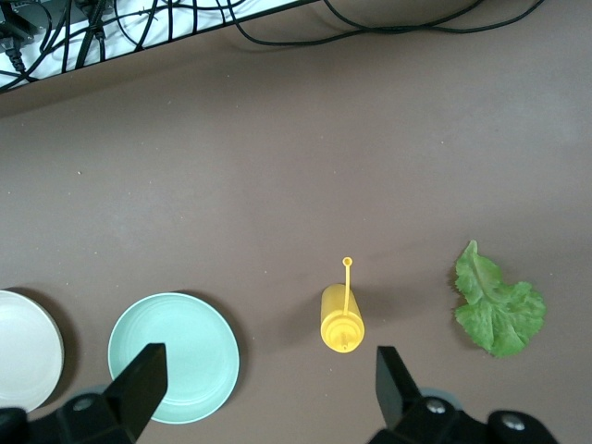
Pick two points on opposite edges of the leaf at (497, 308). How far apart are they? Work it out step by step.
Real span ≈ 13.9 cm
Edge pixels: (457, 277), (532, 336)
Span in the image = √((532 - 457)² + (336 - 277)²) = 95 px
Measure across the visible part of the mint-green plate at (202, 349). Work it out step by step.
Real span ≈ 19.9 cm
Edge pixels: (129, 308), (223, 404)
Span in the image = √((223 - 129)² + (404 - 308)²) = 134 px
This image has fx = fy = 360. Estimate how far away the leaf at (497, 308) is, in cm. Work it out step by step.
Depth = focal length × real span / span in the image = 360 × 13.9 / 95 = 52.7 cm
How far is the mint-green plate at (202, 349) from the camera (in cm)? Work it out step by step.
Depth = focal length × real span / span in the image = 360 × 19.9 / 134 = 53.5 cm
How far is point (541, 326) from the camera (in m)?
0.509
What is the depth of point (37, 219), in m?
0.557
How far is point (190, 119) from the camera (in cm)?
53.5
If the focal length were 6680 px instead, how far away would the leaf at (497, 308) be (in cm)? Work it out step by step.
Depth = focal length × real span / span in the image = 6680 × 13.9 / 95 = 977.4 cm
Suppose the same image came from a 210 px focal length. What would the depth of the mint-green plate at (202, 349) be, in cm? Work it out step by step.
Depth = focal length × real span / span in the image = 210 × 19.9 / 134 = 31.2 cm
